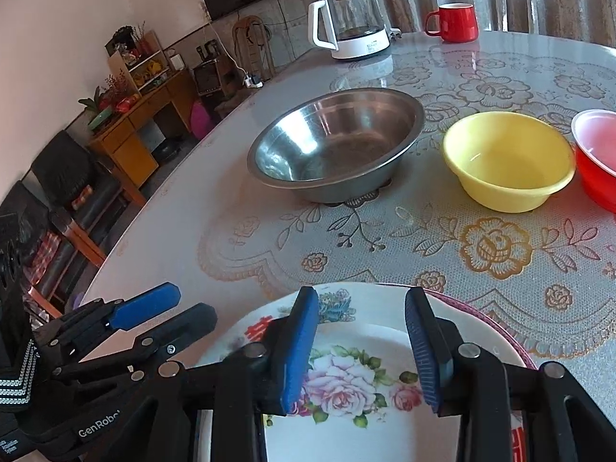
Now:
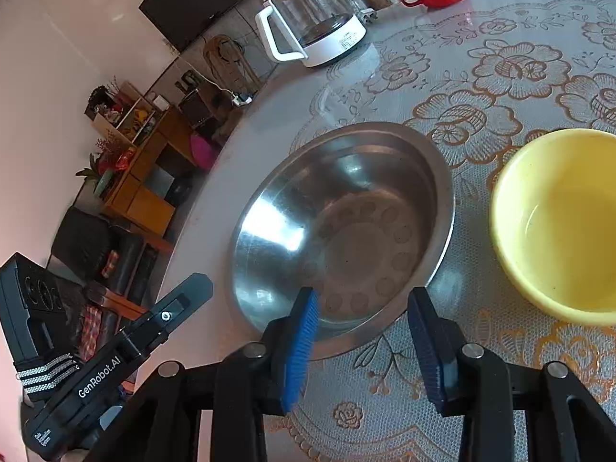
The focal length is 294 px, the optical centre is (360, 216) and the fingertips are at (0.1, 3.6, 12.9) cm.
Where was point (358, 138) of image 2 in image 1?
[370, 94]
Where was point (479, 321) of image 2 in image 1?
[426, 210]
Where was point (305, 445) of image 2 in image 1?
[269, 288]
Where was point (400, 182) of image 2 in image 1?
[390, 128]
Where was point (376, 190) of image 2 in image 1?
[372, 133]
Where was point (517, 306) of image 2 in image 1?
[454, 205]
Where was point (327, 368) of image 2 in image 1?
[305, 229]
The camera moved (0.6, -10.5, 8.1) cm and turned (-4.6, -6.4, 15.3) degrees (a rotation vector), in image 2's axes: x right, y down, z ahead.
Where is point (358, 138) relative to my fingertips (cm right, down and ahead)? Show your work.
Match in image 1: (370, 94)
Lens distortion: too large to triangulate
Depth by eye: about 21.8 cm
Right of the camera: about -0.2 cm
Down from the camera: about -6.0 cm
Offset = (right, down, depth) - fingertips = (-0.2, -6.0, 21.8) - (0.1, 3.6, 12.9) = (-0.3, -9.6, 8.9) cm
Between the fingers? no
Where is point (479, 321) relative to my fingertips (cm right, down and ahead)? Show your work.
Match in image 1: (426, 210)
Lens distortion: too large to triangulate
Depth by eye: about 15.6 cm
Right of the camera: about 7.0 cm
Down from the camera: about 6.2 cm
Offset = (right, down, depth) - fingertips = (7.0, 6.2, 15.6) - (0.1, 3.6, 12.9) = (6.9, 2.6, 2.7) cm
Between the fingers? no
